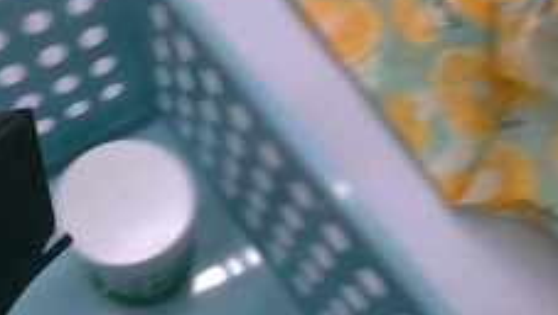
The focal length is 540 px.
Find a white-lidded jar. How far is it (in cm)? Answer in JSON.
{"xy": [126, 210], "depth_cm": 15.6}
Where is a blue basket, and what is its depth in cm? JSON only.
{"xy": [333, 291], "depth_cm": 16.5}
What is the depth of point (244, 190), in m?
0.186
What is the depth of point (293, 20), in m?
0.264
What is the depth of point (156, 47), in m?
0.186
